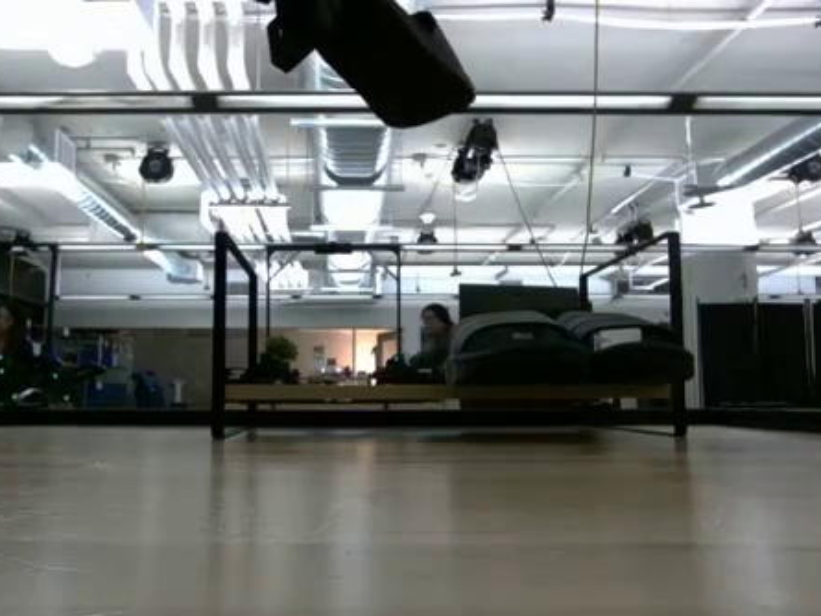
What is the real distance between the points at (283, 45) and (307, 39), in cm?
1.8
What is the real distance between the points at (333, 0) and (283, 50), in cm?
5.0
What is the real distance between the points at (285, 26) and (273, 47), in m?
0.016
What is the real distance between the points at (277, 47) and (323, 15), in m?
0.042
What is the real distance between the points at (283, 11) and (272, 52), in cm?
2.9
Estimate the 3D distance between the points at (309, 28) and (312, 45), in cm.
1.5
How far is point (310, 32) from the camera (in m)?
0.436
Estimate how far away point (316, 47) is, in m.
0.449
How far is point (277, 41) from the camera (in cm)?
44.5
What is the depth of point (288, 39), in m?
0.441
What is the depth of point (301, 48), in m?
0.448
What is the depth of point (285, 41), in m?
0.443
